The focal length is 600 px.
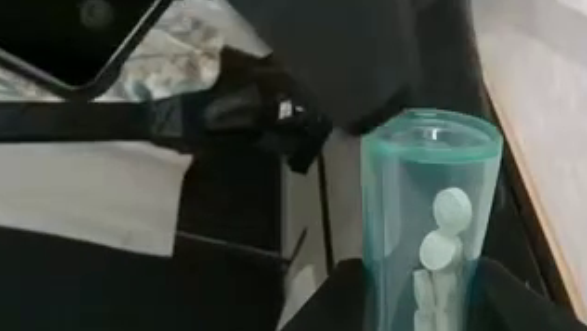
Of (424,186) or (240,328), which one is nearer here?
(424,186)

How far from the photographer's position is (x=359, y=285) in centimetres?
9.1

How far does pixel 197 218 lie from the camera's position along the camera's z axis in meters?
3.399

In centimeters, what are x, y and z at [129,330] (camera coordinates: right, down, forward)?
(-72.9, 74.4, 279.5)

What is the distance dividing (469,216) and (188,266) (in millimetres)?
3118

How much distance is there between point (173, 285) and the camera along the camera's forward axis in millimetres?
3020

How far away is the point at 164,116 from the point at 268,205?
3.013m

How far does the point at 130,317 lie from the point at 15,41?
2859 mm

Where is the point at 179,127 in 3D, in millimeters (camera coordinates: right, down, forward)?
(-113, -38, 634)

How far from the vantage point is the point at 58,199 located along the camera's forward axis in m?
3.109

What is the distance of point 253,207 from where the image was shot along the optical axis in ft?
11.786

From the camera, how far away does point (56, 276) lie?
2.828 metres

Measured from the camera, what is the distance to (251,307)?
3.107m

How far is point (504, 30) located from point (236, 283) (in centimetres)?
287.6

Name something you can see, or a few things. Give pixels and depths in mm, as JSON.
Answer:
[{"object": "green vial", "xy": [426, 278], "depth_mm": 95}]

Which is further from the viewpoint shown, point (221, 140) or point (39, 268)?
point (39, 268)

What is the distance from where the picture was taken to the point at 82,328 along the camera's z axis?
2.728 meters

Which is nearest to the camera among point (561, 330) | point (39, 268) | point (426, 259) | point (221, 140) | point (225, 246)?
point (561, 330)
